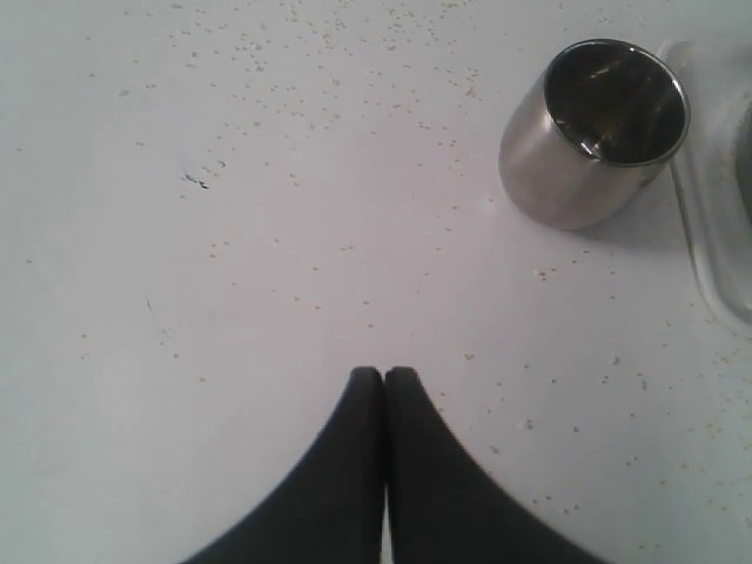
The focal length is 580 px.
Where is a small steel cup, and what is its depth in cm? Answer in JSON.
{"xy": [596, 128], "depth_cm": 29.8}
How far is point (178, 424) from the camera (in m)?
0.255
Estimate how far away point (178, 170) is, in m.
0.302
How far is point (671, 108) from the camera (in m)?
0.266
